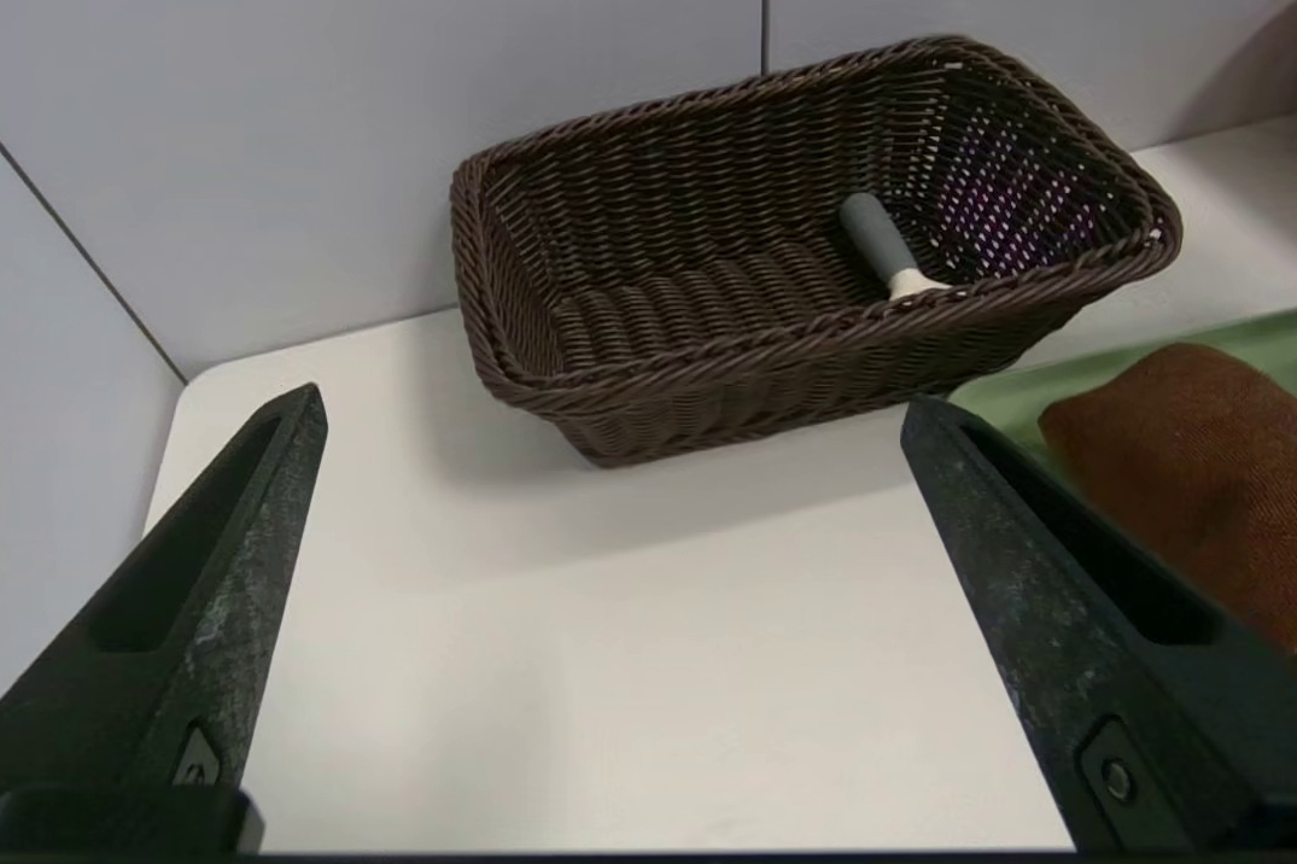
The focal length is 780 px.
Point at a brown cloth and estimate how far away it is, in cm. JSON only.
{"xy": [1187, 444], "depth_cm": 28.9}
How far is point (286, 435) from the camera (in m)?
0.105
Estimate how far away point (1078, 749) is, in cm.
8.1
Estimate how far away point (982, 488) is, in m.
0.097
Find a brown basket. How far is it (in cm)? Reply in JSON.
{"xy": [683, 317], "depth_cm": 44.9}
